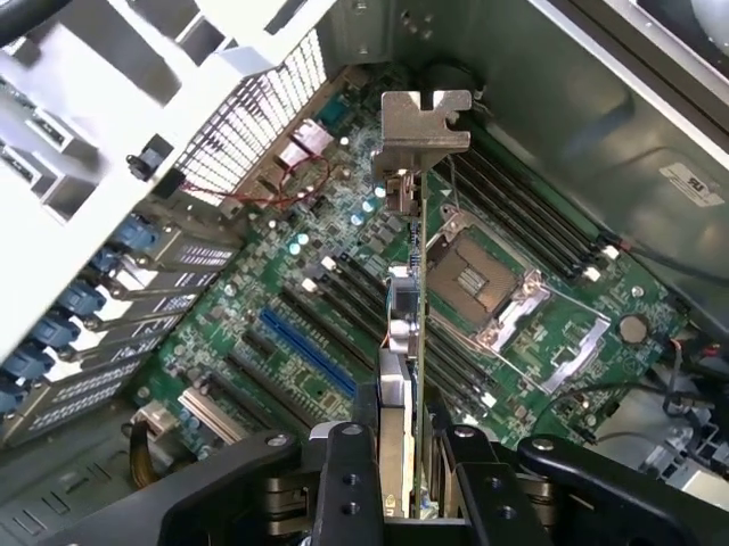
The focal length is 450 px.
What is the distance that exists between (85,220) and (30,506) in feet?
0.49

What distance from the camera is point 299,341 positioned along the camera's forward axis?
321 mm

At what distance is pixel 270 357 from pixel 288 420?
1.86 inches

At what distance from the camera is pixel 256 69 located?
188 mm

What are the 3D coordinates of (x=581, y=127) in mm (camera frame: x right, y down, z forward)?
(120, -83, 245)

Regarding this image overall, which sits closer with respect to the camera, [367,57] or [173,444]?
[367,57]

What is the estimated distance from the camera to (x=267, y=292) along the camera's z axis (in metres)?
0.33

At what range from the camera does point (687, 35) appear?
0.581 ft

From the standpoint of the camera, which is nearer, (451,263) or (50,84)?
(451,263)

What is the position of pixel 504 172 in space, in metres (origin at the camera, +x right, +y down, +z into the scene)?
(0.102, -0.077, 0.324)

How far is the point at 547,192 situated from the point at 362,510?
302mm

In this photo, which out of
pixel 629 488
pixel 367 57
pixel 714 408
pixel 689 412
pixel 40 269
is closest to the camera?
pixel 629 488

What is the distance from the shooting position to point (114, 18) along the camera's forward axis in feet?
0.94

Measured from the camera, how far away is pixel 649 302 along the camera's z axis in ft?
1.06

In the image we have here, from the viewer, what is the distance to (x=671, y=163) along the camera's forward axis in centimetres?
21.5

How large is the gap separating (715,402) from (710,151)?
0.22 meters

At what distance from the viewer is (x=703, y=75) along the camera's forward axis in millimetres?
176

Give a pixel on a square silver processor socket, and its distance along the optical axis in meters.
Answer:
[474,279], 0.326 meters
